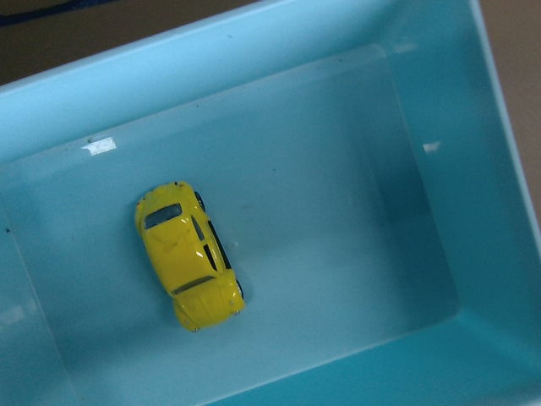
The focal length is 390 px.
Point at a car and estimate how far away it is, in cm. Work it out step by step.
Position in the image: (175, 228)
Edges: (156, 187), (217, 323)
Size in pixels = sqrt((217 - 156)^2 + (323 - 187)^2) = 149 px
Real size ≈ 10.6 cm
Distance from the camera = focal length * real size / size in pixels = 390 * 10.6 / 149 = 27.7 cm
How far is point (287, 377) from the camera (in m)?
0.30
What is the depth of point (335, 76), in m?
0.29
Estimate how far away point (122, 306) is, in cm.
29.4
